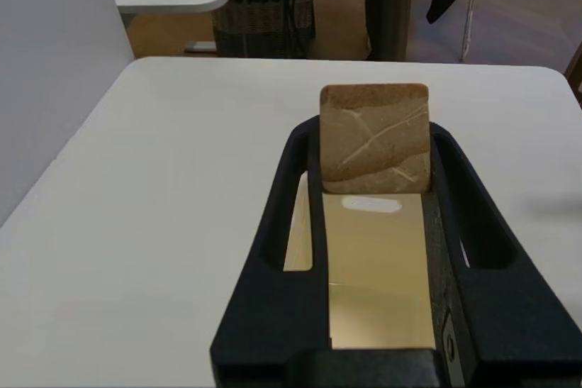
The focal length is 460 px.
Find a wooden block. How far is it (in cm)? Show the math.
Pixel: (374, 115)
Edge pixels: (319, 140), (428, 138)
Size in the image = √((428 − 319)² + (140 − 138)²) = 109 px
True size ≈ 2.6 cm
Distance = focal length × true size ÷ size in the image = 460 × 2.6 ÷ 109 = 11.0 cm
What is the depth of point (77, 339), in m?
0.359
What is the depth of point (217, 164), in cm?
49.8
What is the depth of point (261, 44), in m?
1.345
